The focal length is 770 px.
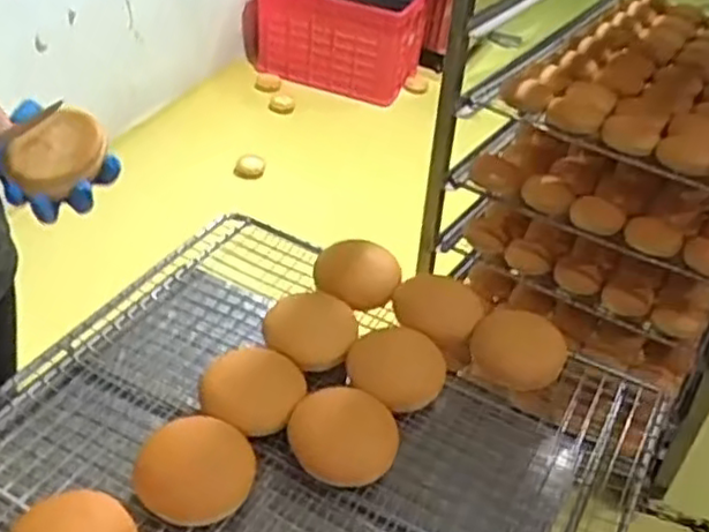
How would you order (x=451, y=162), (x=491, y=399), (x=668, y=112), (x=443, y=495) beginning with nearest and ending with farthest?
(x=443, y=495) → (x=491, y=399) → (x=668, y=112) → (x=451, y=162)

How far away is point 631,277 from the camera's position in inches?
56.66

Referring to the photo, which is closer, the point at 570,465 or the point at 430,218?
the point at 570,465

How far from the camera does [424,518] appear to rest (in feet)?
2.211

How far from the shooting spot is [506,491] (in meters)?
0.699

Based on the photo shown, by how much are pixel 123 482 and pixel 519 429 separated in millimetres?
378

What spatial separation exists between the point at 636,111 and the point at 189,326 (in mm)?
898

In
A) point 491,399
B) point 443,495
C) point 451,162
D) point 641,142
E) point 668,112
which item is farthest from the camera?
point 451,162

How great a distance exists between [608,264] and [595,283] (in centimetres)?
5.2

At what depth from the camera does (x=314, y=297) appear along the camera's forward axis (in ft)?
2.703

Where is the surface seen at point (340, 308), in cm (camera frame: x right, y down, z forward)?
(-1.5, 4.6, 83.1)

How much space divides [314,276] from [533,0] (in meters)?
0.753

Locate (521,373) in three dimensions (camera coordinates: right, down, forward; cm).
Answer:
(17.4, 11.1, 79.4)

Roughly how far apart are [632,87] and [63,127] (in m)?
1.057

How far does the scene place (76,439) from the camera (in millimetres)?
718

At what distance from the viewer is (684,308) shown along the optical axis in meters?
1.334

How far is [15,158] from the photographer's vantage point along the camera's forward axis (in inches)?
28.62

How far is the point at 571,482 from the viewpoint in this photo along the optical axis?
0.721 m

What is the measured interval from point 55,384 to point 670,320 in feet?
3.480

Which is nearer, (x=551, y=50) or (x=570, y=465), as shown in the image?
(x=570, y=465)

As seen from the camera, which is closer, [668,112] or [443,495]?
[443,495]

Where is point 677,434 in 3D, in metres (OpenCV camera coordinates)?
(0.606, 0.316, 1.427)

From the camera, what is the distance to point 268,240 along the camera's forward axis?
3.136 ft
